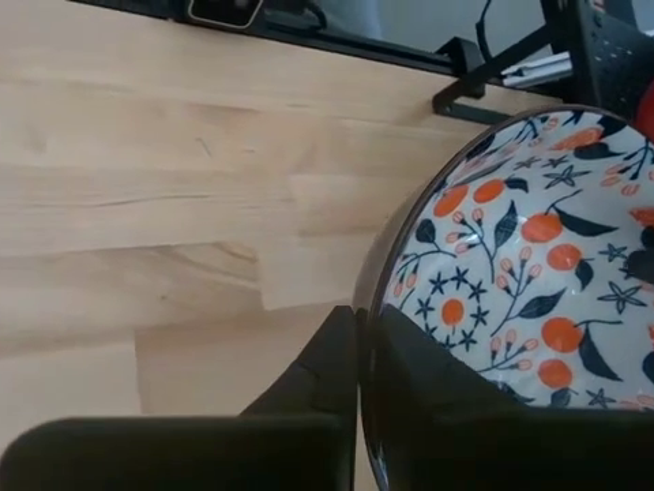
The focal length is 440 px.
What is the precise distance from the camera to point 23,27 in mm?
241

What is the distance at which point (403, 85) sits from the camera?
39.4 centimetres

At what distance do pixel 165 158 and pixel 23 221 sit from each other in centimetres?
8.3

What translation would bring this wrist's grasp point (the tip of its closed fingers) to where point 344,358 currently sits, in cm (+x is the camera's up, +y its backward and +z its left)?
(0.0, 3.3, 0.5)

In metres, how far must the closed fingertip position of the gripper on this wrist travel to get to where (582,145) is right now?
0.09

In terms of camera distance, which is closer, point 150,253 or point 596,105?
point 150,253

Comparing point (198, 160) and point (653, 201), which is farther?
point (198, 160)

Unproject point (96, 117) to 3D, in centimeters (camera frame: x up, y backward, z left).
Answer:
(7.3, -25.2, 13.3)

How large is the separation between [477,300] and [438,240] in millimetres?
28

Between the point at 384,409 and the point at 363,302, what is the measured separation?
0.03 meters

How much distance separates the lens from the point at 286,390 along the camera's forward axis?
0.06 m

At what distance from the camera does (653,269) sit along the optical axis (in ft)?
0.47

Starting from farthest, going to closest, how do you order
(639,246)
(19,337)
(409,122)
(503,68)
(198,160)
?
1. (409,122)
2. (503,68)
3. (198,160)
4. (19,337)
5. (639,246)

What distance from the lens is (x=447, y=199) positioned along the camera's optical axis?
0.14 m

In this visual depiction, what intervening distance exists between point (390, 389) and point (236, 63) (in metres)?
0.28

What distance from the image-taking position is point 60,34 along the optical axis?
250mm

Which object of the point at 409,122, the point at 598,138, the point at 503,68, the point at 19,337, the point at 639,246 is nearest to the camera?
the point at 598,138

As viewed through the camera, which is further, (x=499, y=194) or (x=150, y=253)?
(x=150, y=253)

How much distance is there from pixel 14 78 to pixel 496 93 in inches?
16.46

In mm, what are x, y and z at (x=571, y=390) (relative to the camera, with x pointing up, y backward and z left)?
(-50, -152, -84)

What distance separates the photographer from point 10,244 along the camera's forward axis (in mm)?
218

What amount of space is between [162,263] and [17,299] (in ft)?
0.24

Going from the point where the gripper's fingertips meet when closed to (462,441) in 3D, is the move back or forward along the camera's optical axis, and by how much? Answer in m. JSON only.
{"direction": "back", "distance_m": 0.057}

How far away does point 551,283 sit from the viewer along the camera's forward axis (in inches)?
6.29

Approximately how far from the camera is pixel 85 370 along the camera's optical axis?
0.737 feet

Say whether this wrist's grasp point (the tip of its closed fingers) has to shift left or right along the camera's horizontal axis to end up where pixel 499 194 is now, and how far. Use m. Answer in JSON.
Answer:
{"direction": "right", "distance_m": 0.048}

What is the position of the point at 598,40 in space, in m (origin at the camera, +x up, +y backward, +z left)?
(0.136, -0.298, -0.181)
